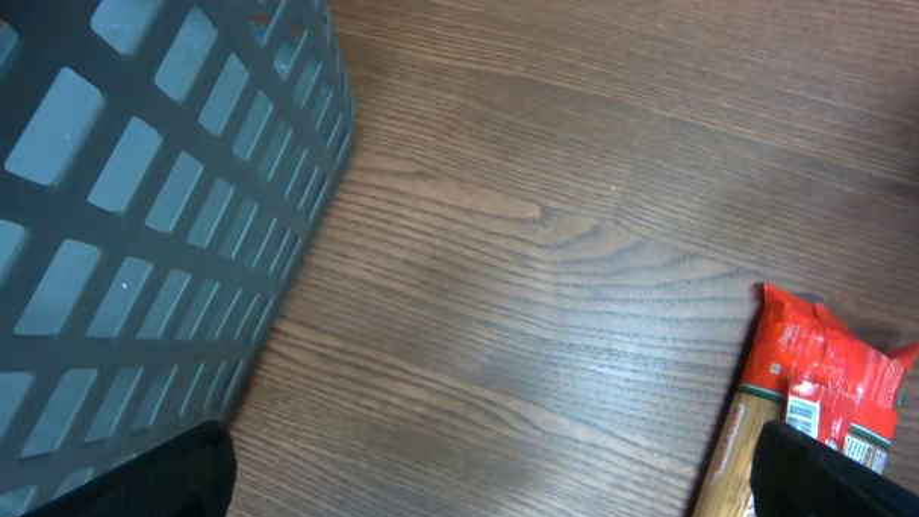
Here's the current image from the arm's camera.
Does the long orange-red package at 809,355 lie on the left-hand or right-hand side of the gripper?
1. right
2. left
1
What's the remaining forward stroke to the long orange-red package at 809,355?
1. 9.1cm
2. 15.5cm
2
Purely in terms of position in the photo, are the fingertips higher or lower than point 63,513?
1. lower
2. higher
2
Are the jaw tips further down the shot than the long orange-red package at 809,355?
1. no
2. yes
2
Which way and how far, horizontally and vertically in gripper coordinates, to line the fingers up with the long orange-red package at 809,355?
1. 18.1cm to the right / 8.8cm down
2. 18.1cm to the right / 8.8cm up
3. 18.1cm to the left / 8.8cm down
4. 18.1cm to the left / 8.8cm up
1
